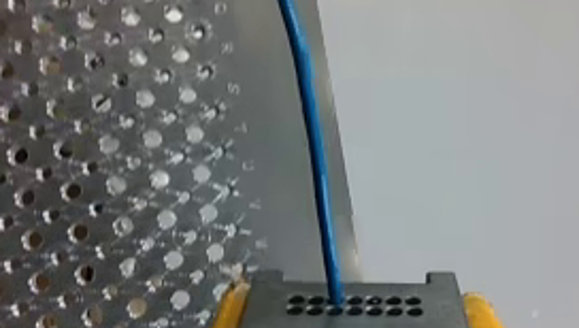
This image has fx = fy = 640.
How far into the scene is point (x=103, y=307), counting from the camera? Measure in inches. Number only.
12.1
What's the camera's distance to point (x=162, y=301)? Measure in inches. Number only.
12.2
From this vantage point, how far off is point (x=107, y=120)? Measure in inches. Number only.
12.5
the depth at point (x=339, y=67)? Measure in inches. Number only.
13.8
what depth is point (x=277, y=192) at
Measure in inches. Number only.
12.8
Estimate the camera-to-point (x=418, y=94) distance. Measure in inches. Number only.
14.1
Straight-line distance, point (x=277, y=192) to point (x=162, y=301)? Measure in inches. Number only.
3.0
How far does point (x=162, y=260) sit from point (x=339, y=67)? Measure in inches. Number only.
5.4
